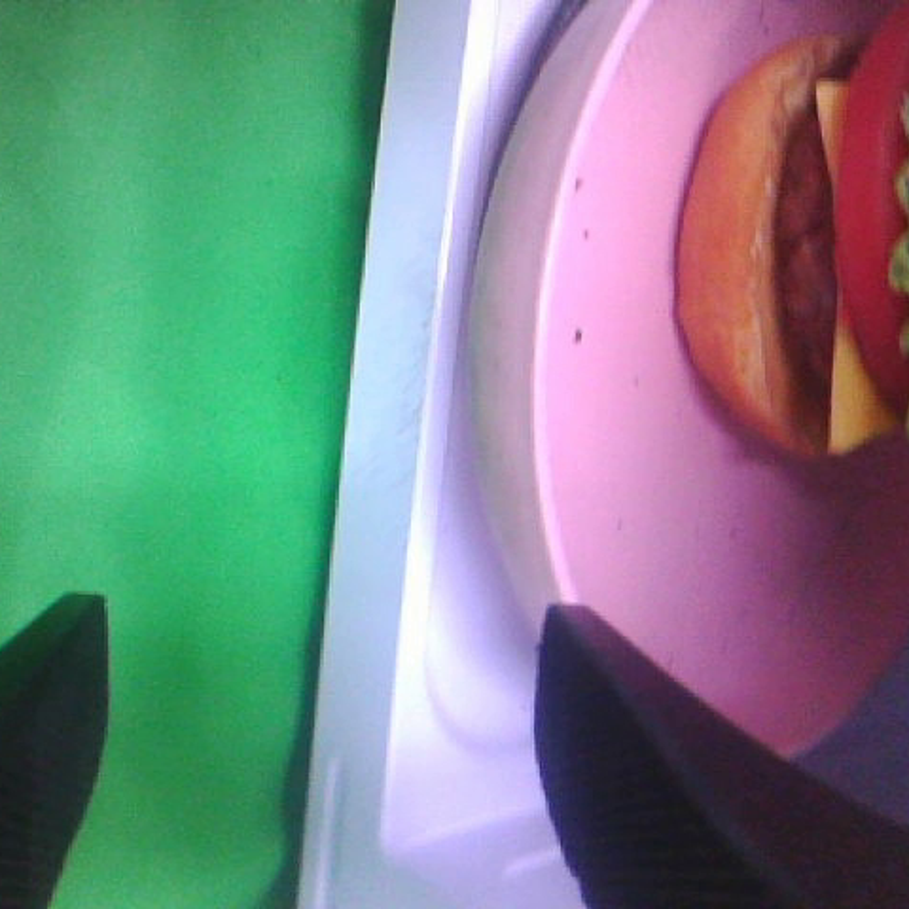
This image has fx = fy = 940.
[request] is the gripper right of the pink plate near (771, 576)
(Y/N)
[reply] N
[request] Which way is the burger near (809, 307), left or right of the gripper jaws?
[reply] right
[request] Using the camera on my hand, how far up or down is the burger near (809, 307) from where I point?
[reply] 0.8 inches up
